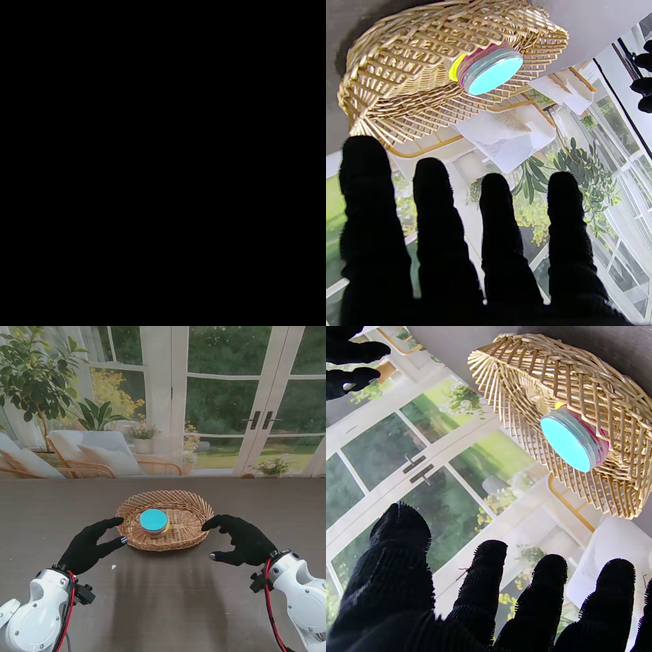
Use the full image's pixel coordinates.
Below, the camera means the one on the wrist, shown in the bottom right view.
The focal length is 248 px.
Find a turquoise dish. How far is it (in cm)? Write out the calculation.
Pixel: (567, 443)
Endpoints: (547, 412), (599, 465)
Size in the image = √((599 - 547)² + (465 - 412)²) = 74 px
True size ≈ 8.7 cm
Depth = focal length × true size / size in the image = 248 × 8.7 / 74 = 29.2 cm
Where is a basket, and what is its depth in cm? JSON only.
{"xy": [620, 421], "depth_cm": 21.6}
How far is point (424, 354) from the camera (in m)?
0.848
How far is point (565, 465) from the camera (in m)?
0.415
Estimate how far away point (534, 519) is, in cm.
57.9
